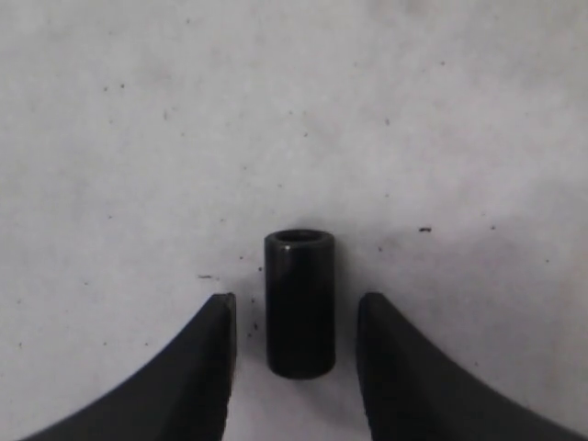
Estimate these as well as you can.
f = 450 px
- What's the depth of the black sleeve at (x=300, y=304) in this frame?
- About 0.107m
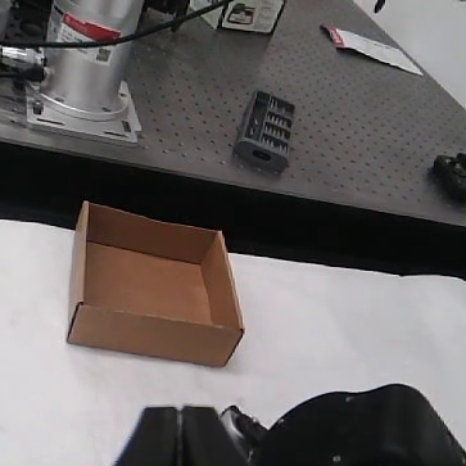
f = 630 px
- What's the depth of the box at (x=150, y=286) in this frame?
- About 0.647m
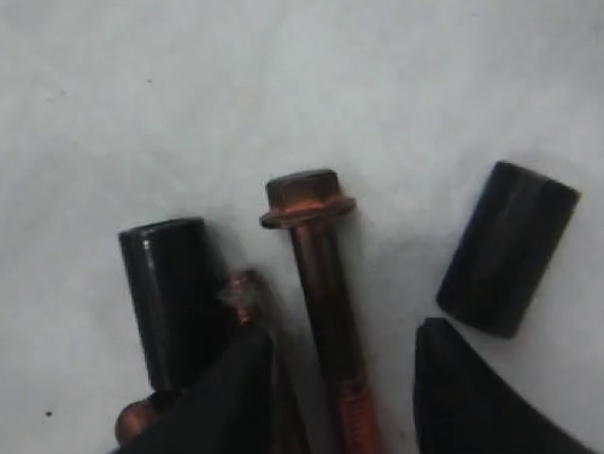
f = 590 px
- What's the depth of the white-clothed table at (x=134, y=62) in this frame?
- About 0.131m
